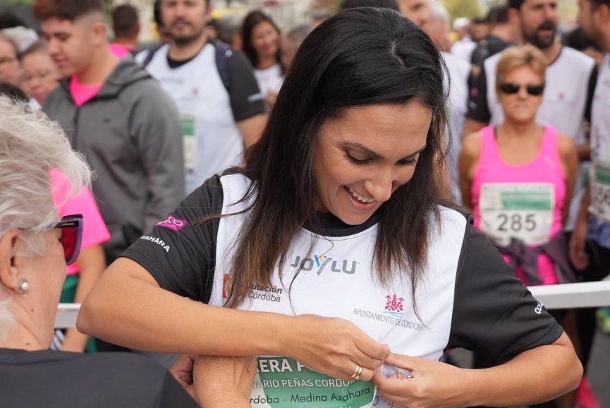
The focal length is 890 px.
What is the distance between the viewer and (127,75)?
4.35 m

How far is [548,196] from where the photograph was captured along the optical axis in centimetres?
444

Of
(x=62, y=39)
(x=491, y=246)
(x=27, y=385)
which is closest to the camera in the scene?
(x=27, y=385)

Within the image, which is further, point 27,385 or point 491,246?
point 491,246

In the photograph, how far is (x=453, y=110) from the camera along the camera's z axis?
553 centimetres

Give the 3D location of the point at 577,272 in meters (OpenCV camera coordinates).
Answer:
(1.61, 0.40, 5.27)

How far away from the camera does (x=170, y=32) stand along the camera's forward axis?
225 inches

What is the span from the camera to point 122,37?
26.2 feet

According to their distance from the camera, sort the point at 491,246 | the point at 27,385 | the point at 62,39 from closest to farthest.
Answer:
the point at 27,385 < the point at 491,246 < the point at 62,39

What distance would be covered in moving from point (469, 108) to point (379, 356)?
4.31 m

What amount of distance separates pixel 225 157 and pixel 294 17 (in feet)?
198

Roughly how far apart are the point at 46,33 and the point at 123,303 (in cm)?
318

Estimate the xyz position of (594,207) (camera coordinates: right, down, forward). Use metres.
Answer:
(1.67, 0.02, 5.17)

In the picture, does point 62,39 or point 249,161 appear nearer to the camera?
point 249,161

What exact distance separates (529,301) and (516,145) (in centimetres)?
288

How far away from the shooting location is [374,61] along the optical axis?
1.76m

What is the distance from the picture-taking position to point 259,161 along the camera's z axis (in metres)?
1.96

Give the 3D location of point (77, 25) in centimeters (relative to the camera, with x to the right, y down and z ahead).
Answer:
(-111, -88, 442)

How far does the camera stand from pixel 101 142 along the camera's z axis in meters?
4.23

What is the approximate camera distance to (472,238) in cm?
189

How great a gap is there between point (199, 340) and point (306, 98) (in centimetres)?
54

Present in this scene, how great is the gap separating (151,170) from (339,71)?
260 cm

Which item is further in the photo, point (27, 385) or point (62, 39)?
point (62, 39)
